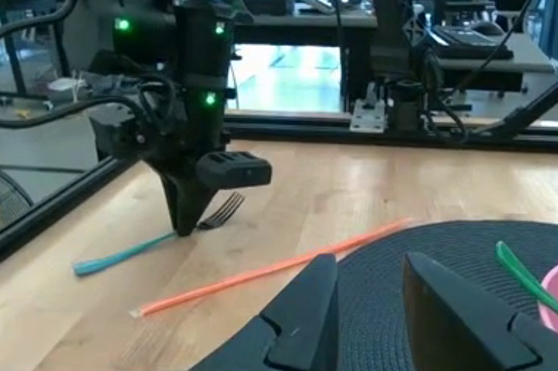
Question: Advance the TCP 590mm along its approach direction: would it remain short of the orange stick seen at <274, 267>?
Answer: No.

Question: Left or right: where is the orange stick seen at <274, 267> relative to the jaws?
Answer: Left.

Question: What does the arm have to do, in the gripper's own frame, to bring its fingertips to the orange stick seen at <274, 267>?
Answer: 52mm left, 152mm down, 268mm forward.

